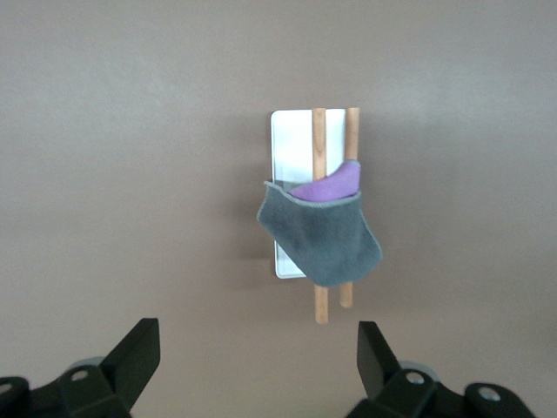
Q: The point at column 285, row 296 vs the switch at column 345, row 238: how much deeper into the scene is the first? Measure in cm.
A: I don't see any switch in this image.
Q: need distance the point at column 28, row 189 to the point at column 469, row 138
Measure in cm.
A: 62.0 centimeters
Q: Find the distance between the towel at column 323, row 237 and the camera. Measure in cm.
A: 35.9 centimeters
